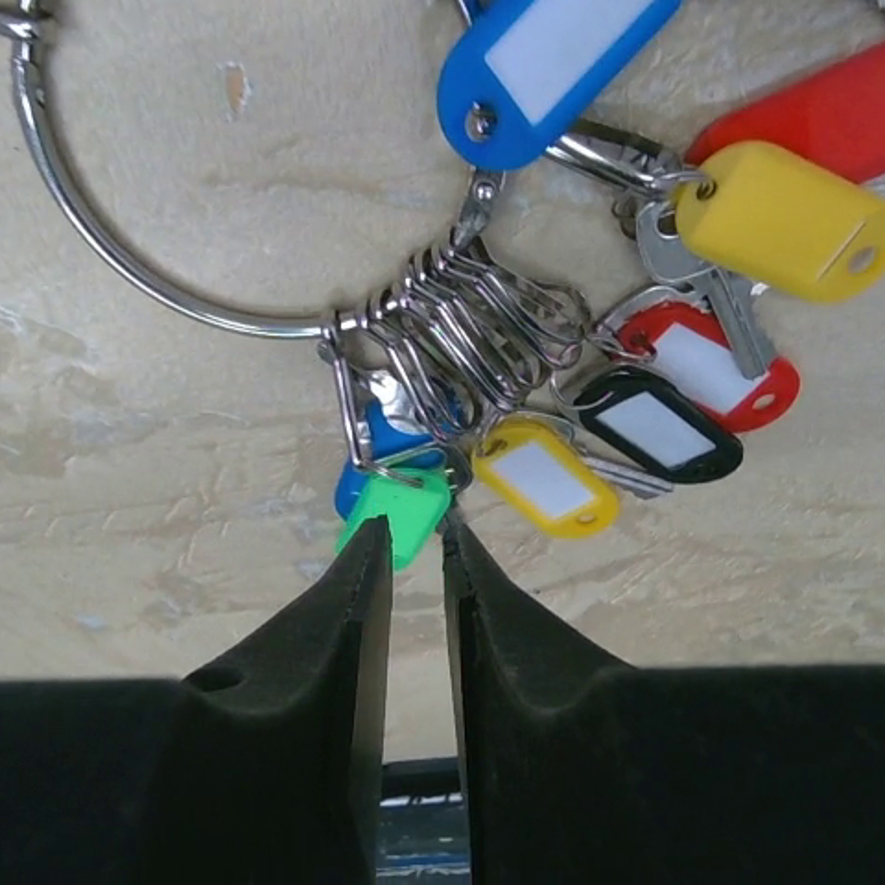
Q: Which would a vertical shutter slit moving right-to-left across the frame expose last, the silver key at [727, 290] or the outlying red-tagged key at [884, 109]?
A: the silver key
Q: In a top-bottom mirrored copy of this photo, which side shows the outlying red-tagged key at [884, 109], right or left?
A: right
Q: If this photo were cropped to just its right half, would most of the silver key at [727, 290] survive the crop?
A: yes
